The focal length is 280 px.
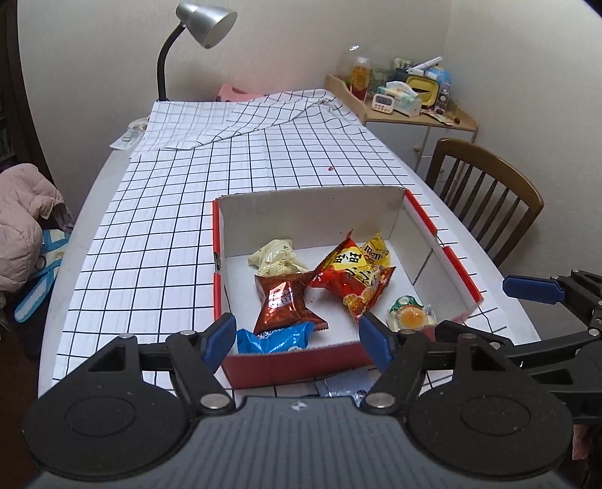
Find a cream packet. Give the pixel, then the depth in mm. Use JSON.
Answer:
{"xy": [277, 257], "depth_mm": 359}

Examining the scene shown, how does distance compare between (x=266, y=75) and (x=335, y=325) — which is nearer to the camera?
(x=335, y=325)

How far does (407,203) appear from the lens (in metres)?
0.393

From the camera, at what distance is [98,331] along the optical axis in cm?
30.8

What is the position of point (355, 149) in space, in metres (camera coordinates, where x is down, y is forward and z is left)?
(-0.269, 0.707, -0.154)

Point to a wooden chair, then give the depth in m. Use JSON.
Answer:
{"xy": [485, 195], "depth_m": 0.859}

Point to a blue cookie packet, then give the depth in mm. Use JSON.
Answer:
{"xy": [274, 336], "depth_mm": 287}

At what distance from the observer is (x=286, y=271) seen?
1.164 feet

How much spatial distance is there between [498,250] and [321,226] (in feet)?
2.937

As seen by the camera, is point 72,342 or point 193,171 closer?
point 72,342

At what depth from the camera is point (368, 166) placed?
0.649 m

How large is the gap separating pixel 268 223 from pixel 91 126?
100.4 cm

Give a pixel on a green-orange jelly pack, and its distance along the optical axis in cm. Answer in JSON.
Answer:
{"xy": [410, 315], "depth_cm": 33.0}

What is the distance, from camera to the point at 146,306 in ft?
1.139

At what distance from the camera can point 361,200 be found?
0.397 metres

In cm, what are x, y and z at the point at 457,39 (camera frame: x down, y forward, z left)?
(-97.7, 86.4, -74.0)

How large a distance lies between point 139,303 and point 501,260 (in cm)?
112.9

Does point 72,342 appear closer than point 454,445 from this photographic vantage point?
No

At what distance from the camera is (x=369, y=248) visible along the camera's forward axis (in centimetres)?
41.8

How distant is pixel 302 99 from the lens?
2.807 ft

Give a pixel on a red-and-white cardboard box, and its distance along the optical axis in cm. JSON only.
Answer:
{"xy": [312, 214], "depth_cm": 39.7}

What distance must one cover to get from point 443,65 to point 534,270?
1022mm

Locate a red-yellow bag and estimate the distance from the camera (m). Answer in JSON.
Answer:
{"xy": [353, 278], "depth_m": 0.332}
